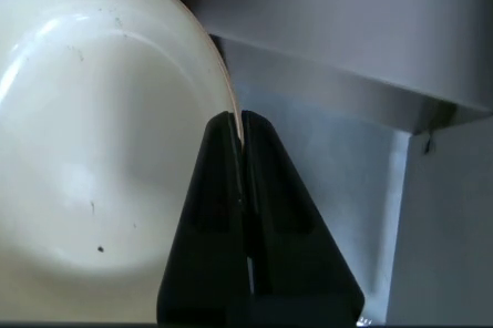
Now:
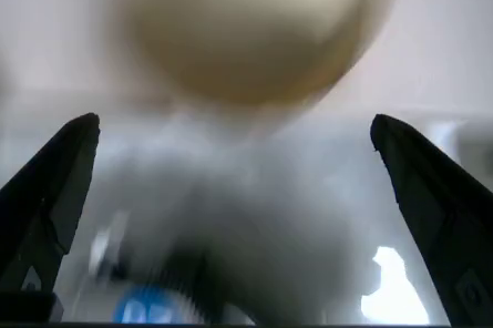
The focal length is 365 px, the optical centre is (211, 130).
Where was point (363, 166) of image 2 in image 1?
[344, 150]
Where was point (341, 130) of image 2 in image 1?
[336, 121]
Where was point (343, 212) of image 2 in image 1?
[322, 178]
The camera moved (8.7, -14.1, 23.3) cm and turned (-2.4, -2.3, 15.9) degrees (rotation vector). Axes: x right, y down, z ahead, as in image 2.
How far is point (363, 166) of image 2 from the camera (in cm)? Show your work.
Same point in image 1: (344, 150)
Lens distortion: small
Without the rotation = (344, 150) rotated by (2.4, 2.3, -15.9) degrees = (359, 95)
Shift in y = 95 - 166 = -71 px
Pixels from centre = 95 - 130 = -35 px
Depth = (focal length * move down - pixels from centre * move ahead) / shift = (365 * (-14.1) - (-35) * 23.3) / (-71) = (-5146.5 - (-815.5)) / (-71) = -4331 / (-71) = 61.0 cm
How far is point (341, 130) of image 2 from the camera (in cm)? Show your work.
Same point in image 1: (336, 121)
Lens distortion: small
Without the rotation = (336, 121) rotated by (2.4, 2.3, -15.9) degrees = (343, 69)
Shift in y = 69 - 130 = -61 px
Pixels from centre = 69 - 130 = -61 px
Depth = (focal length * move down - pixels from centre * move ahead) / shift = (365 * (-14.1) - (-61) * 23.3) / (-61) = (-5146.5 - (-1421.3)) / (-61) = -3725.2 / (-61) = 61.1 cm
